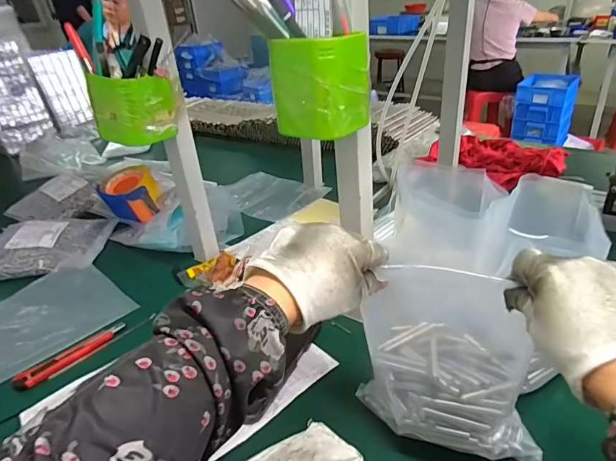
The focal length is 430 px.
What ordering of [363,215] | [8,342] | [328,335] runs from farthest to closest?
[8,342] > [328,335] > [363,215]

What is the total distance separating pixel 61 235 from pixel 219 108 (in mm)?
856

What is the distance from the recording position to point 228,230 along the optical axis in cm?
80.4

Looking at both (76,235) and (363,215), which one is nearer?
(363,215)

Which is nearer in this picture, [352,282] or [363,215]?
[352,282]

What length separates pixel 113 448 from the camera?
8.54 inches

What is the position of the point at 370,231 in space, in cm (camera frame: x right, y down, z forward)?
(7.6, 0.1, 50.9)

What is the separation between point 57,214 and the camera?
0.958 metres

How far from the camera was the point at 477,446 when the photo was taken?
1.160 ft

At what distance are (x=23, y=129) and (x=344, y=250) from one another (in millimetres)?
1529

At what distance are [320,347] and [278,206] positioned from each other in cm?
39.0

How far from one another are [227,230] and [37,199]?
0.500 meters

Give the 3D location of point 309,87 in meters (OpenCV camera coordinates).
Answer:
(0.002, -0.120, 0.358)

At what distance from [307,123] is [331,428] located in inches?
12.06

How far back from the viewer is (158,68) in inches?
21.42

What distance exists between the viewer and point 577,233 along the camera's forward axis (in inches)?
16.83

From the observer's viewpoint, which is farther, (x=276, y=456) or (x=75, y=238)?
(x=75, y=238)

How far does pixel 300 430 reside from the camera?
442 millimetres

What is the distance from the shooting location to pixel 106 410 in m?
0.225

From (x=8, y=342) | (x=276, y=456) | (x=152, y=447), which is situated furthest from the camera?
(x=8, y=342)

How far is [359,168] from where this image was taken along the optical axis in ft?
1.506

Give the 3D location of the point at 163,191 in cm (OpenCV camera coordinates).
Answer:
(-30.6, -8.5, 94.9)

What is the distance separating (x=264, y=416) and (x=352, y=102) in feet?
1.110
